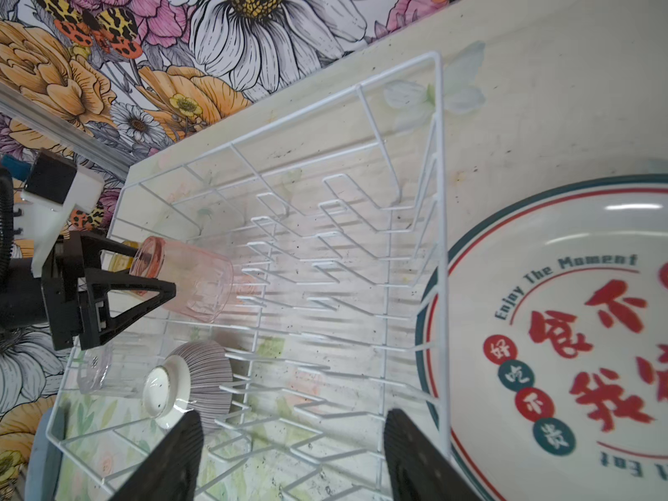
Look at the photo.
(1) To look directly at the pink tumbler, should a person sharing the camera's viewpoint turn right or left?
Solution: left
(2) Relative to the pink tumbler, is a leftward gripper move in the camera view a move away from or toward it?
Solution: toward
